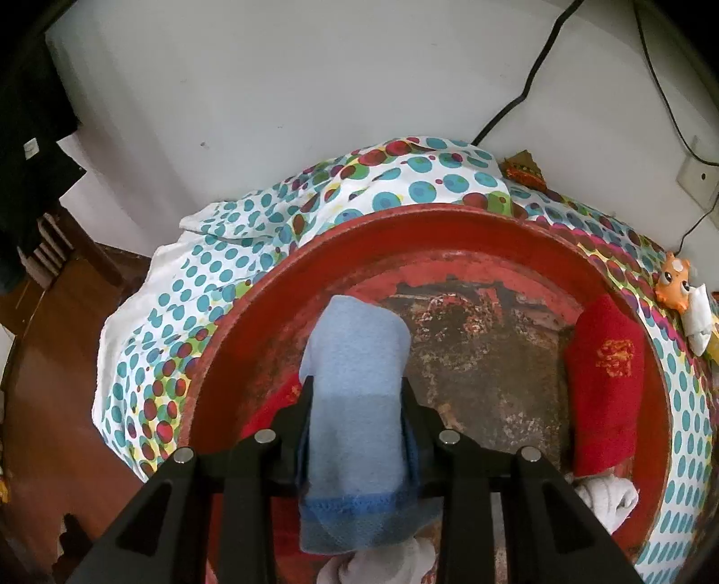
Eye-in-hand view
depth of the surface at x=452, y=334: 17.0 centimetres
larger camera distance the surface at x=339, y=356 or the round red tray at x=450, y=229: the round red tray at x=450, y=229
range offset the surface at x=391, y=303 behind the light blue sock at x=355, y=404: 9.9 centimetres
